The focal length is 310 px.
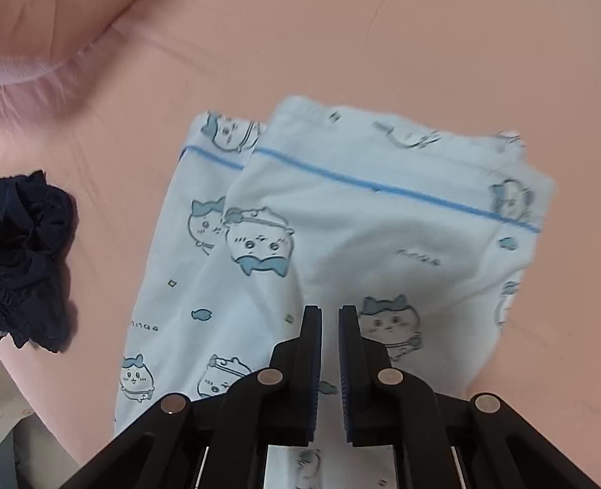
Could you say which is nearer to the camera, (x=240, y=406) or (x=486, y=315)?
(x=240, y=406)

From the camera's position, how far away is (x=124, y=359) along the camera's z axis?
17.8 centimetres

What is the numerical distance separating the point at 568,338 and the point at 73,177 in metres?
0.38

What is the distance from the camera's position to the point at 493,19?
0.16 metres

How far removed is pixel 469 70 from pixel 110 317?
29.2cm

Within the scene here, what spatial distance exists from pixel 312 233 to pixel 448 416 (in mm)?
103

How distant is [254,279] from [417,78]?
0.15 meters

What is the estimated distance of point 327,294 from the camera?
0.15m

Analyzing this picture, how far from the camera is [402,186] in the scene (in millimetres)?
139

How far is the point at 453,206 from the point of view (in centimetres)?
13.6

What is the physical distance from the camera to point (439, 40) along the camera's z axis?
6.48 inches

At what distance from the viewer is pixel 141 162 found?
0.19 m

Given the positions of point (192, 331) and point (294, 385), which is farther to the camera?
point (192, 331)

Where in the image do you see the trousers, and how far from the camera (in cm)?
[383, 226], 14.1 cm

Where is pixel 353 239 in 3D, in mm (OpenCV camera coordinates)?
(25, -2, 145)

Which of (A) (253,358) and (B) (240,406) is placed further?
(A) (253,358)

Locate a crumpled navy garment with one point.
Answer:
(22,256)

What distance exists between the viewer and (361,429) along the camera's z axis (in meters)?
0.06

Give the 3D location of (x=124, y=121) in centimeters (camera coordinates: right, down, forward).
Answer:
(-13.4, -8.9, 19.5)
